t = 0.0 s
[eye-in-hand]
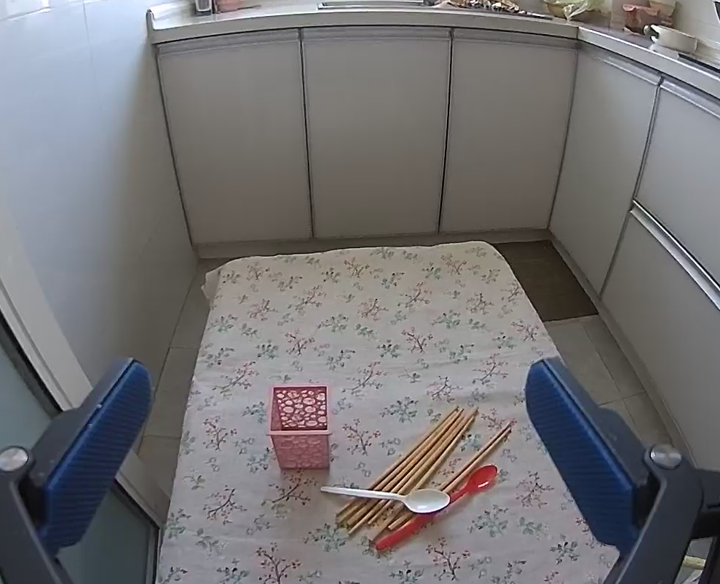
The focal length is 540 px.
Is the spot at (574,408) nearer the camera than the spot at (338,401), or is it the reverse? the spot at (574,408)
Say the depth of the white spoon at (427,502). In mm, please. 491 millimetres
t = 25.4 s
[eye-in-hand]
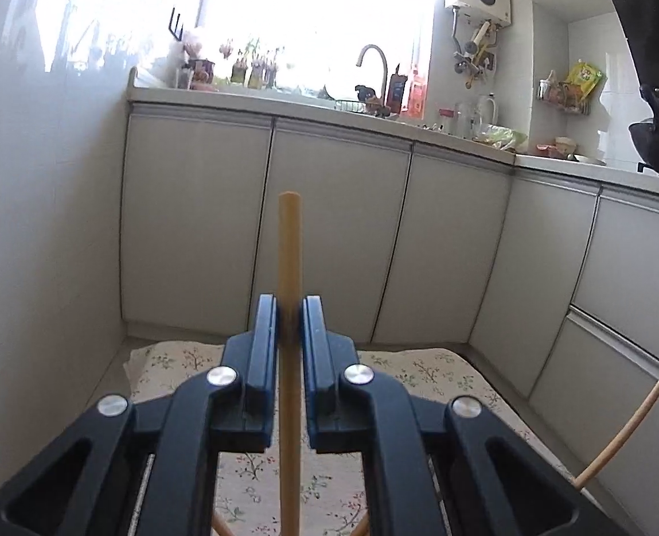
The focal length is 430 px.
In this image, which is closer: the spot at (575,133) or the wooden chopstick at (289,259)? the wooden chopstick at (289,259)
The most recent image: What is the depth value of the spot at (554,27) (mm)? 1098 millimetres
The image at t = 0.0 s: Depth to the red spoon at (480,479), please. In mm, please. 523 millimetres
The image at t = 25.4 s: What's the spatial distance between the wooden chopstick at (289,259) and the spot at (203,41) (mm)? 1424 millimetres
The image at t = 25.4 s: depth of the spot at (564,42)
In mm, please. 1127 millimetres
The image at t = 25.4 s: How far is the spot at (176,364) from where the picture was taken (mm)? 484 millimetres
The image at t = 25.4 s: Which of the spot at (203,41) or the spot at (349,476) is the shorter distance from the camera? the spot at (349,476)
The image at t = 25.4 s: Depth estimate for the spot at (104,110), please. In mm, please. 589 millimetres
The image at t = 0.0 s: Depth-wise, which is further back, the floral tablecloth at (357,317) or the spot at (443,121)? the spot at (443,121)
